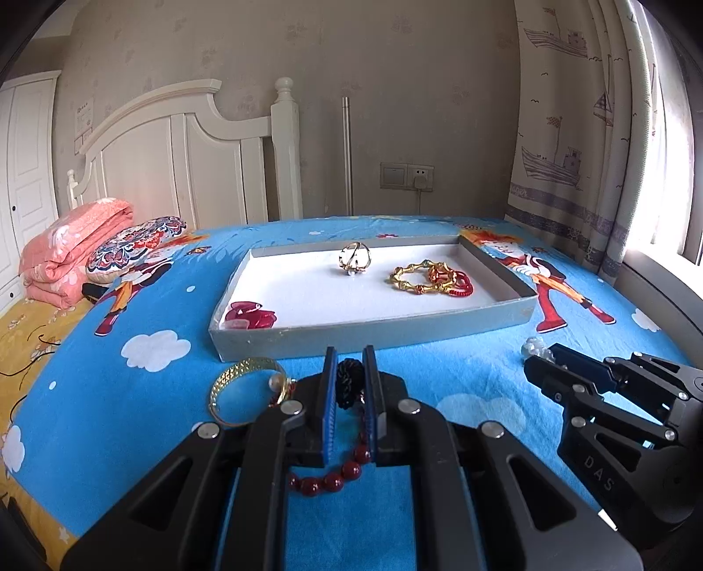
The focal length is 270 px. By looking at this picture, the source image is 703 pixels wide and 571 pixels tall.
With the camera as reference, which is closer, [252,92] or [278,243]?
[278,243]

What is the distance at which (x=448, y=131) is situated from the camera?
2.409 ft

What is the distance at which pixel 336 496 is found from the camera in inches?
4.42

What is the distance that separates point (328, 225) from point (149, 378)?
0.410 m

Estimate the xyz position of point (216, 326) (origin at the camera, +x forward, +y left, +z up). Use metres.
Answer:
(0.191, 0.104, -0.029)

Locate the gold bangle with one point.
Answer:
(246, 389)

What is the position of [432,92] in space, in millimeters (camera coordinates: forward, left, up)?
(677, -263, 637)

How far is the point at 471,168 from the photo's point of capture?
0.781 metres

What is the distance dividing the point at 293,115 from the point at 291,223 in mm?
468

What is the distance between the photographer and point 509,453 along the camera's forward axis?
0.164 ft

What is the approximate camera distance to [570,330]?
216 millimetres

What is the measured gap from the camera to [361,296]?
283 millimetres

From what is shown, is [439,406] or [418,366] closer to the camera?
[439,406]

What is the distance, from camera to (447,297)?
27.5 cm

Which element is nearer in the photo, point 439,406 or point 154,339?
point 439,406

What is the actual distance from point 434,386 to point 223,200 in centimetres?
95.6

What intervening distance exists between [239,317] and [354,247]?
0.186 metres

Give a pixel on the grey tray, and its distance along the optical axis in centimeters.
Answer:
[374, 332], 20.2 centimeters

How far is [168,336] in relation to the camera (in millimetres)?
227

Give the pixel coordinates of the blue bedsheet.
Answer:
(110, 413)
